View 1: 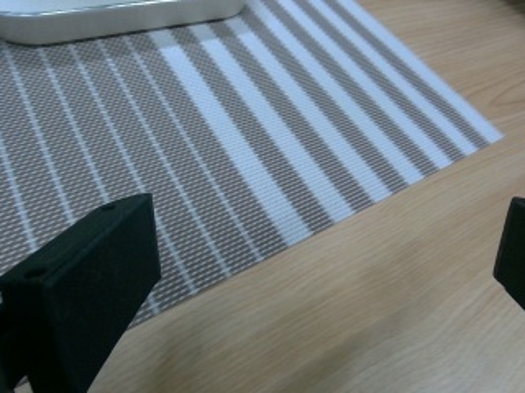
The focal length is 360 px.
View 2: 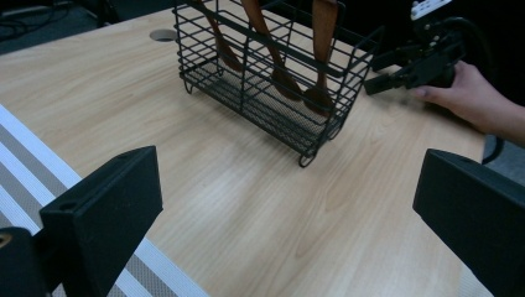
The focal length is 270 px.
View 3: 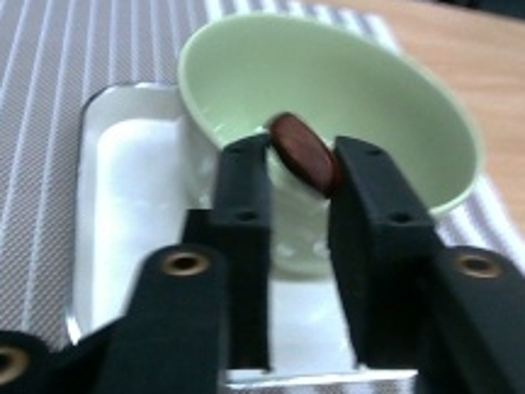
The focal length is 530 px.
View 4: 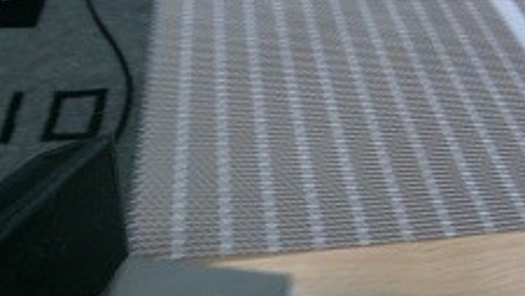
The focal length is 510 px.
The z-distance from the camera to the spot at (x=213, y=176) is 15.9 centimetres.
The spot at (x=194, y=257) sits 14.0 centimetres from the camera.
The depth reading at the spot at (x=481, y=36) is 21.0 centimetres.
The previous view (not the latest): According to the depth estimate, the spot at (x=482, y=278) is 6.9 centimetres from the camera.
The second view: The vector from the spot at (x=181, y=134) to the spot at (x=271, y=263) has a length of 17.6 centimetres.
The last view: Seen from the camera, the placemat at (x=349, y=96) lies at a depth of 18.3 centimetres.
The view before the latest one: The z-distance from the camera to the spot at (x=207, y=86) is 22.2 centimetres.
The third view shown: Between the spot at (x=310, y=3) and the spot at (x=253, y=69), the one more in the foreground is the spot at (x=253, y=69).
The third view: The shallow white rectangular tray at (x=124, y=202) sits 22.4 centimetres from the camera.
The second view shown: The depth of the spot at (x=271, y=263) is 22.5 centimetres.
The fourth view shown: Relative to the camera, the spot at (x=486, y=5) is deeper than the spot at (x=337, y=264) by 8.9 centimetres.
